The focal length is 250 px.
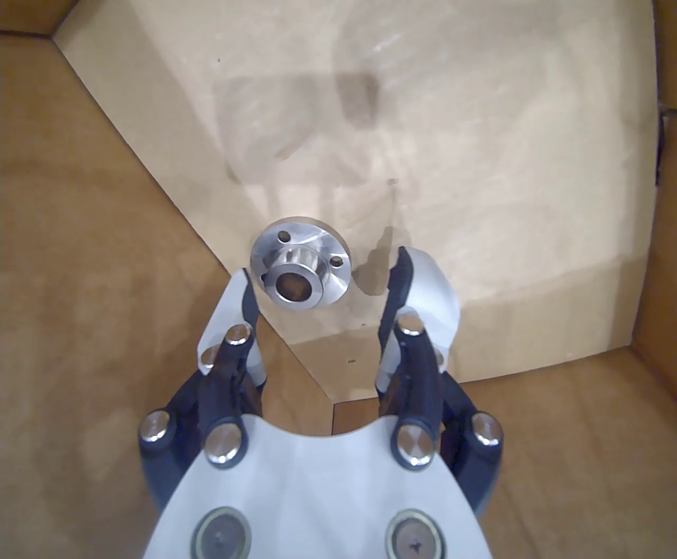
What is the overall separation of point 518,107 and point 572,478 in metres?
0.186

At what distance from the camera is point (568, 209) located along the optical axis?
0.356ft

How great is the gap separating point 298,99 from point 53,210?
9.9 centimetres

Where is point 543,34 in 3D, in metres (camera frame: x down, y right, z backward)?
(-0.082, 0.076, -0.077)

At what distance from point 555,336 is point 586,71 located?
0.144 meters

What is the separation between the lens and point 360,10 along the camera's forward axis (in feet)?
0.268

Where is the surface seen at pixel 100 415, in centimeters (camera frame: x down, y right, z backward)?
(4.8, -7.4, -7.7)

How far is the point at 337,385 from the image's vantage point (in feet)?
0.665

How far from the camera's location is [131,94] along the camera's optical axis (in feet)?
0.344

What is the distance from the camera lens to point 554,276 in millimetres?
128

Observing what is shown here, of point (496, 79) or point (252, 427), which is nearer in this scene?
point (252, 427)

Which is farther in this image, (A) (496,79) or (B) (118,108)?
(B) (118,108)

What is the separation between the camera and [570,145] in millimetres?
94

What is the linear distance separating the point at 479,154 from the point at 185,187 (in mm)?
138

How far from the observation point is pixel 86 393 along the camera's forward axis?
0.076 metres

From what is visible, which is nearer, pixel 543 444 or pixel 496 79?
pixel 496 79

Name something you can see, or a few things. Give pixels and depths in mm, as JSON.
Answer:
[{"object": "box", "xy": [80, 254], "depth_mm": 87}, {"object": "flange", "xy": [300, 269], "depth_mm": 120}]

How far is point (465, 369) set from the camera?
0.177m
